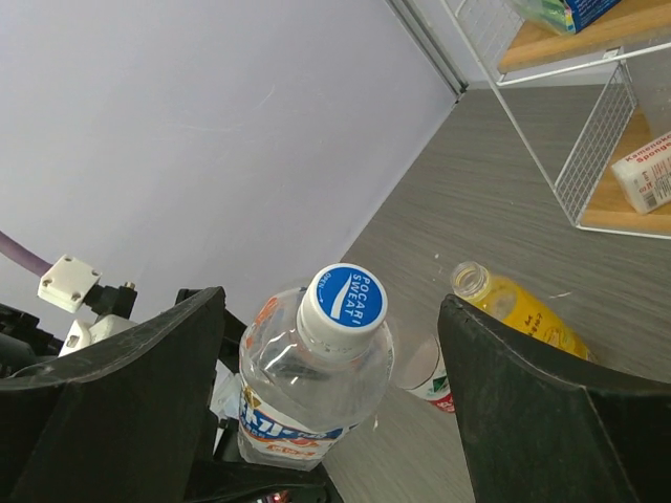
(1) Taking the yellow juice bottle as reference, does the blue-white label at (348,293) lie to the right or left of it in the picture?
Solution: Left
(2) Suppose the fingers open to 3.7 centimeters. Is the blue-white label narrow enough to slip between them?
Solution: Yes
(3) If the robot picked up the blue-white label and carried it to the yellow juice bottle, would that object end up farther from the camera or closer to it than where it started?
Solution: Farther
